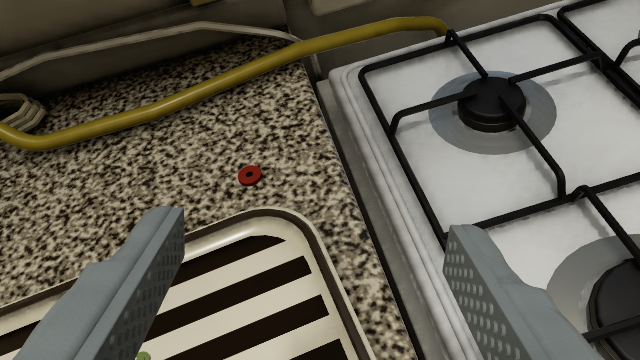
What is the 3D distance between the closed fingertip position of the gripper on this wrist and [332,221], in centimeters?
27.3

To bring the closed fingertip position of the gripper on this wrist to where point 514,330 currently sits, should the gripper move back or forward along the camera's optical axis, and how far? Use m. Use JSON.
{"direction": "back", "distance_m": 0.054}

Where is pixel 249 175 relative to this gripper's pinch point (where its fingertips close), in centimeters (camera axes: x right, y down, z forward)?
(-6.2, -2.3, 31.6)

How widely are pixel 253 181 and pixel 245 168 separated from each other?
1.9 cm

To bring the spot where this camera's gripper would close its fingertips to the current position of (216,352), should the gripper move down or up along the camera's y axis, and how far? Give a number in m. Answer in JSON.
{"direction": "down", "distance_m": 0.102}

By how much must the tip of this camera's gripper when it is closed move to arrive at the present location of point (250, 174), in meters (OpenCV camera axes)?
(-0.061, -0.024, 0.316)

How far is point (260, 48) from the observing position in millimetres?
616

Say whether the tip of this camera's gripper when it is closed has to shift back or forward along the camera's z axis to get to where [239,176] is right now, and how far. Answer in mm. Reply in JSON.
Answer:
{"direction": "forward", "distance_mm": 317}

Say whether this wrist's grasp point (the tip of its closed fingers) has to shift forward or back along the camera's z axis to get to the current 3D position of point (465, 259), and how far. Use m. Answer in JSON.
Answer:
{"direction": "back", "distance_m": 0.019}

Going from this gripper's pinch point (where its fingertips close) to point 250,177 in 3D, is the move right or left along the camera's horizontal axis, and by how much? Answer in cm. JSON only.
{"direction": "left", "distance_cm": 6.1}

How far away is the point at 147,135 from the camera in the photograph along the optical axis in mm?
550

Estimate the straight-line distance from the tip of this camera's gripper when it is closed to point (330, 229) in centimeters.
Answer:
26.8

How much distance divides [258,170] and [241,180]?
18 millimetres

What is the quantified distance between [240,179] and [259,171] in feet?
0.06

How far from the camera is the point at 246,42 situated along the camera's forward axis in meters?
0.63

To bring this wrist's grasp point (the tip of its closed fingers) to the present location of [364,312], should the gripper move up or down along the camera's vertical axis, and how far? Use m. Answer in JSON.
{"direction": "down", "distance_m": 0.076}

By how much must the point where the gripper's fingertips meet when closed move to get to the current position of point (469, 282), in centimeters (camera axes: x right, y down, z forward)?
(4.1, 0.9, -2.3)

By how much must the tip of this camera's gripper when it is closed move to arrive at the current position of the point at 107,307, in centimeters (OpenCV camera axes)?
(-4.2, 0.7, -5.7)

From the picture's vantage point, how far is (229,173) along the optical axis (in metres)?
0.49

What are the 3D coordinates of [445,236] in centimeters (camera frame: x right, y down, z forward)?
(9.7, 4.4, 41.4)
